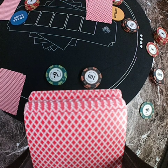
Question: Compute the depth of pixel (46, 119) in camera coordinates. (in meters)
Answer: About 0.064 m.

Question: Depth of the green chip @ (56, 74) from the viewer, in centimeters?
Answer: Approximately 22.5 cm.

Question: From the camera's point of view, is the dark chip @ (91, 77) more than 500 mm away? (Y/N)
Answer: N

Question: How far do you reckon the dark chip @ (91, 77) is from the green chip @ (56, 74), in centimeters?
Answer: It comes to 6.8 cm.

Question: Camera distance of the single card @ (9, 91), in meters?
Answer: About 0.221 m from the camera.

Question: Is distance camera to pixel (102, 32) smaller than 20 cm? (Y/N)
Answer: N

